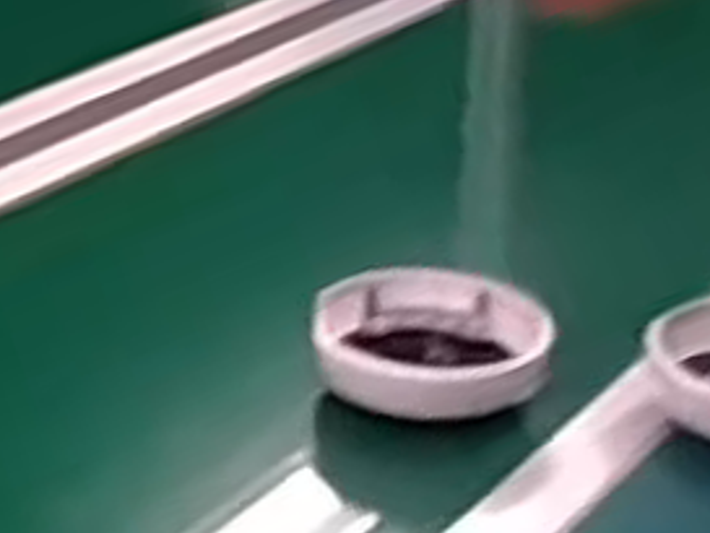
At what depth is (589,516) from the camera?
36.36 inches

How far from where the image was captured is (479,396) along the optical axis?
922 mm

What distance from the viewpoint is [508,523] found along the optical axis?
0.911 m

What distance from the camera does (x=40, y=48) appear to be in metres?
2.224

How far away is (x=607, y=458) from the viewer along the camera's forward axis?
92.3 centimetres

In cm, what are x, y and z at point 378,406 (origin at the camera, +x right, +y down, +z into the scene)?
(1.1, 6.8, 93.1)

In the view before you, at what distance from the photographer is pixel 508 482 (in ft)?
3.005

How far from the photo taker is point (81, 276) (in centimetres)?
106.9

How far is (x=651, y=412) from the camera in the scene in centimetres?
93.2

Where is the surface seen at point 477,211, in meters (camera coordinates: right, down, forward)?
(0.117, -0.053, 1.867)

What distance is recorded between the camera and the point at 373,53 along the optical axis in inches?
69.39

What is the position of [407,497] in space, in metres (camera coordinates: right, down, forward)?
(0.025, 0.113, 0.944)

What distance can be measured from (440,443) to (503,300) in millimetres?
90
